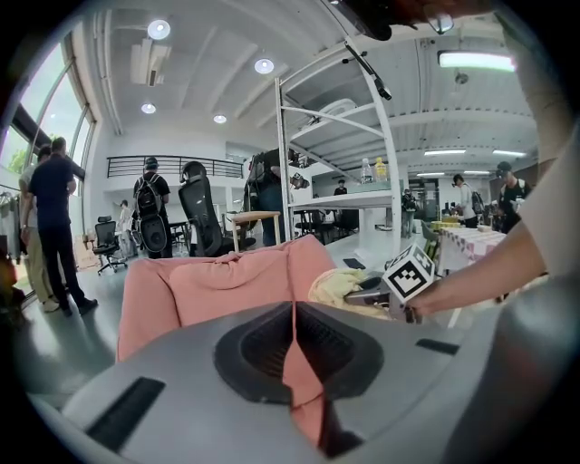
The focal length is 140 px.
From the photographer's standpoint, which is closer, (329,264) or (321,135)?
(329,264)

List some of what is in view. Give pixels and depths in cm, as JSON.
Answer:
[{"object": "office chair", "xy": [204, 213], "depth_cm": 96.0}]

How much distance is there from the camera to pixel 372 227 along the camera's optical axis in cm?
242.9

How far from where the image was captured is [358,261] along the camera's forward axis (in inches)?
28.38

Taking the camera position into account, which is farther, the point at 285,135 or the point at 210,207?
the point at 210,207

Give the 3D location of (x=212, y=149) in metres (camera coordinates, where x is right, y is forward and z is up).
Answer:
(-3.676, 5.249, 3.887)

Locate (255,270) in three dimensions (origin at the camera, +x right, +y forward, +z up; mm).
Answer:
(-114, 409, -118)

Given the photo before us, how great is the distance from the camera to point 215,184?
5558 millimetres

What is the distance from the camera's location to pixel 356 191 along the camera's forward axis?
2.036 ft

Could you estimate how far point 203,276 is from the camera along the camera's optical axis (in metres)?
0.341

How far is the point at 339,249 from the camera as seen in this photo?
1041 mm

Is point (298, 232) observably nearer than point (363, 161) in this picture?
No

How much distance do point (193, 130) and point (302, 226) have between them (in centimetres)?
639.1

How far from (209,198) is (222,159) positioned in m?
6.382

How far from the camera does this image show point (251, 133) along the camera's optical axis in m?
6.393

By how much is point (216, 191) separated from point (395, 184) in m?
7.219

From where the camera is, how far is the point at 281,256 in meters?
0.477

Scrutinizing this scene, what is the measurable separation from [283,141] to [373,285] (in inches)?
34.83
